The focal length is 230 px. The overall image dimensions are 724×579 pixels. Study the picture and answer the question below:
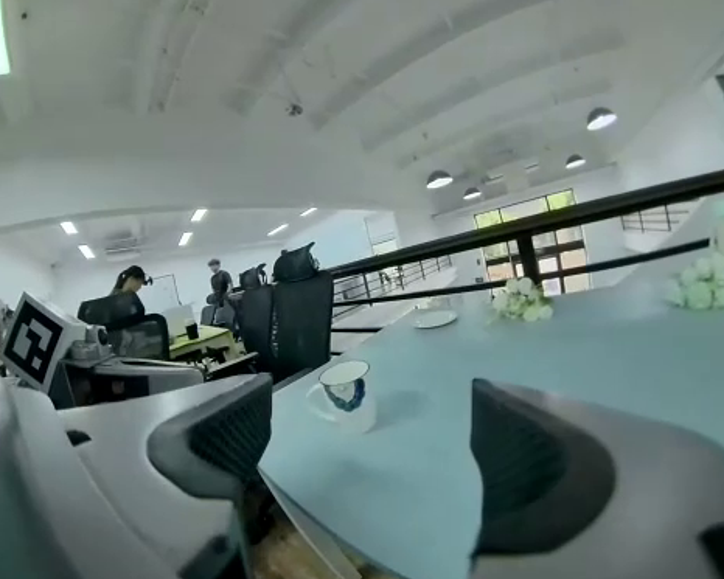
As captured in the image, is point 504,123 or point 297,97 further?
point 504,123

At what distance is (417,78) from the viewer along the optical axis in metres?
2.778

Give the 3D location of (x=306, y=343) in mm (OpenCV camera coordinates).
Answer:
(-257, 257, 1077)

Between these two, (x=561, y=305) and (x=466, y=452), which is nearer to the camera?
(x=466, y=452)

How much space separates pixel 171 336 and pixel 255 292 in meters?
0.931

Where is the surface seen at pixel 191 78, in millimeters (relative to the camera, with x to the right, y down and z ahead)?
(-2013, -2401, 1713)

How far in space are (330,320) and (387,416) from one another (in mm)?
670

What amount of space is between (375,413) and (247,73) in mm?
3590

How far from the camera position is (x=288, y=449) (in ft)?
1.020

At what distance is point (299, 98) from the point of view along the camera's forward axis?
2726 millimetres

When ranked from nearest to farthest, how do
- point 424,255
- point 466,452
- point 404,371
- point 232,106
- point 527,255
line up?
1. point 466,452
2. point 404,371
3. point 527,255
4. point 424,255
5. point 232,106

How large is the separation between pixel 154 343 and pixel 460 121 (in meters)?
5.564

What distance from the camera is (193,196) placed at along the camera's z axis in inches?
92.38

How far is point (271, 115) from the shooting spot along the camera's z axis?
2886mm

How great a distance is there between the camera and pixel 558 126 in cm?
349.7

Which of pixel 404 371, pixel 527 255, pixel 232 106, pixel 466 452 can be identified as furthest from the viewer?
pixel 232 106

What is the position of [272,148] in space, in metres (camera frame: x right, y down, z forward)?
(-1.402, -2.171, 3.115)

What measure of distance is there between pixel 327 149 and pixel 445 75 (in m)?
2.438

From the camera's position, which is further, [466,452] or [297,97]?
[297,97]

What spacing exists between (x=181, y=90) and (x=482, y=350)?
12.238ft

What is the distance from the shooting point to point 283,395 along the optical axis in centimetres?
49.0

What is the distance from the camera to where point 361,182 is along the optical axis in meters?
4.636

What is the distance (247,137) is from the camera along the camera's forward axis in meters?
2.793
